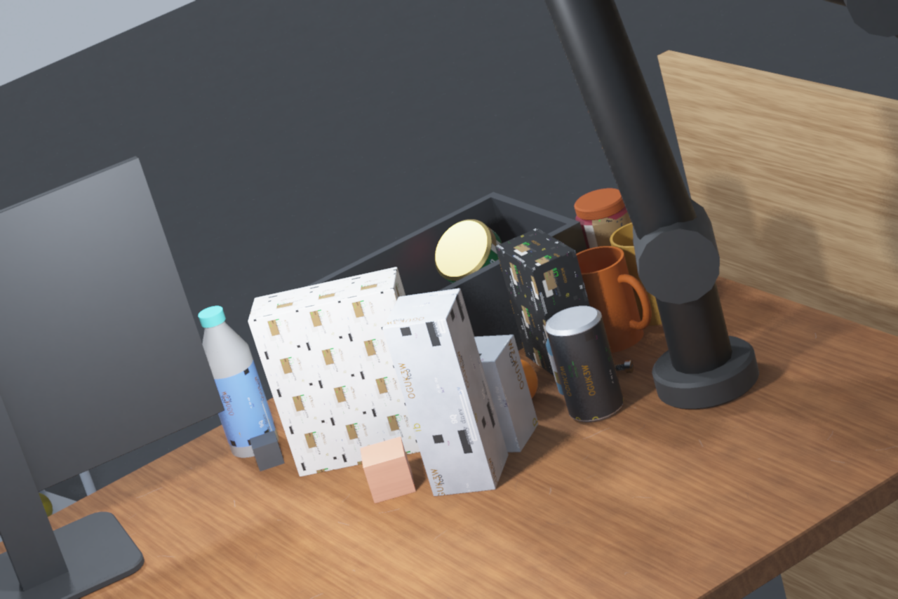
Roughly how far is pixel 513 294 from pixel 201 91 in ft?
13.088

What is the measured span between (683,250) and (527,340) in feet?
1.134

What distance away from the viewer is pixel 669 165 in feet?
8.428

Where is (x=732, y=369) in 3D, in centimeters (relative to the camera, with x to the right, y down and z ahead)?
(32.3, 7.9, 264.9)

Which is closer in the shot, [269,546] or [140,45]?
[269,546]

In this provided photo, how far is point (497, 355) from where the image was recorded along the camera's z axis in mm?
2640

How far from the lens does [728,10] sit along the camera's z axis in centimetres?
614.6

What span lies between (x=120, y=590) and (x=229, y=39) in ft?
15.120

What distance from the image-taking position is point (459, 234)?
2.950 meters

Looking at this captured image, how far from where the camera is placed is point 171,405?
2.703 metres

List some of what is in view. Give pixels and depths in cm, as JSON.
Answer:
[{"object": "box", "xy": [539, 287], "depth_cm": 275.5}, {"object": "bottle", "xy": [236, 384], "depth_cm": 280.5}]

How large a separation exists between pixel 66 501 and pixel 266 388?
50.0cm

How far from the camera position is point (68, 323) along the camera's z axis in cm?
262.3

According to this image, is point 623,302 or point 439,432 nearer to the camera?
point 439,432

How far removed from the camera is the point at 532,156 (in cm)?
558.2

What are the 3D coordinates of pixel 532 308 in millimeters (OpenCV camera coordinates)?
(101, 11, 2796)

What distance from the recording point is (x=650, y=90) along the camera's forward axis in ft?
18.919

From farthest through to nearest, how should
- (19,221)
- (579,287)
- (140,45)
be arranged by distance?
(140,45), (579,287), (19,221)
